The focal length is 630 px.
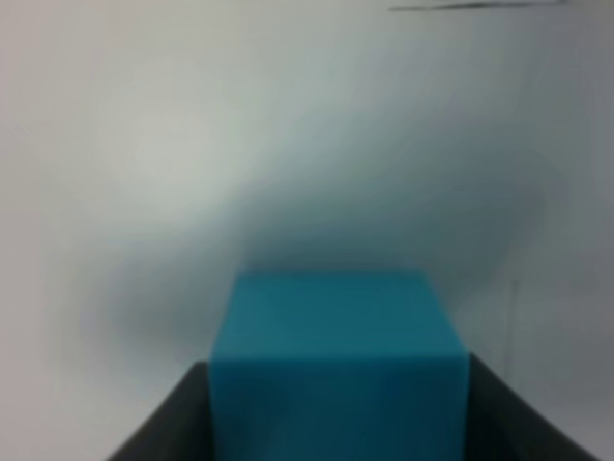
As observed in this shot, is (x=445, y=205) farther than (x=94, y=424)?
Yes

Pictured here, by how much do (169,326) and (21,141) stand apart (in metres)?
0.048

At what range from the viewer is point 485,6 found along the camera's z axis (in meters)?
0.117

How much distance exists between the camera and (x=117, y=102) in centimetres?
12.5

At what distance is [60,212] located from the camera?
130 mm

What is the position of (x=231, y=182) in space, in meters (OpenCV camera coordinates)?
(-0.015, -0.010, 0.128)

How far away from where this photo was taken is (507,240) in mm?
128

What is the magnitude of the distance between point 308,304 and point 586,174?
60 mm

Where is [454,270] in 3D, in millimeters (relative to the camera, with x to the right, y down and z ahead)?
(31, 8, 132)

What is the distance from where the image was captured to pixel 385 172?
126 mm

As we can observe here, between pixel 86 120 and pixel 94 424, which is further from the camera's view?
pixel 86 120

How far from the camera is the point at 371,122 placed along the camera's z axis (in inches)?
4.87

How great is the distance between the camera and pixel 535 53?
0.119 meters

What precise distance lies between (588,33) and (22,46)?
0.107 metres

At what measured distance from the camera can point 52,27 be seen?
0.399ft

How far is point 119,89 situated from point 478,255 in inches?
3.12

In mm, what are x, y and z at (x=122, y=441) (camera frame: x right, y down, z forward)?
(-31, 35, 107)

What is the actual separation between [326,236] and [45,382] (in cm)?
7.2

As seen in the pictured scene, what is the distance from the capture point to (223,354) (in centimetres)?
10.5

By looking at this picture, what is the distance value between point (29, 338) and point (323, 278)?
0.216ft
